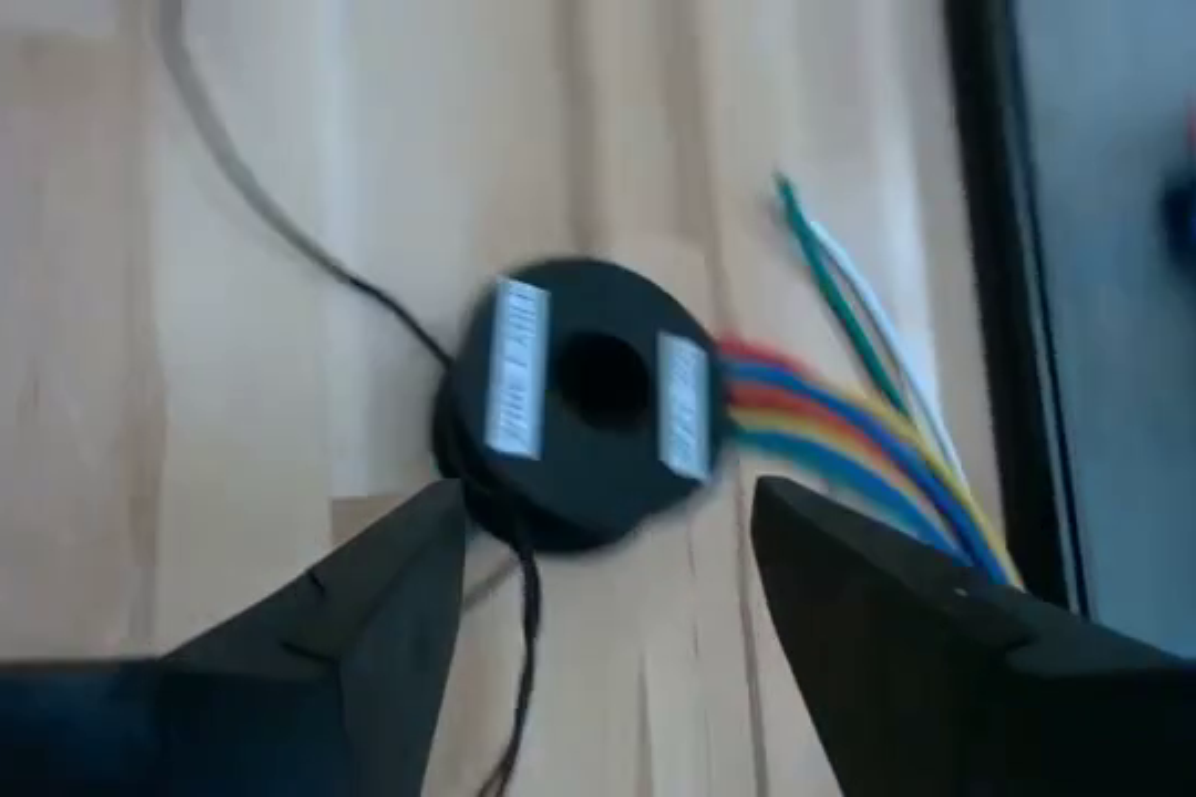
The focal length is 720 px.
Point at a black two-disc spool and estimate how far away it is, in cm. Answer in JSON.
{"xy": [581, 395], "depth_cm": 17.4}
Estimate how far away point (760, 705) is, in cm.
23.0
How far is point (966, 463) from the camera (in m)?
0.291
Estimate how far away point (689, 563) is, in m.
0.223
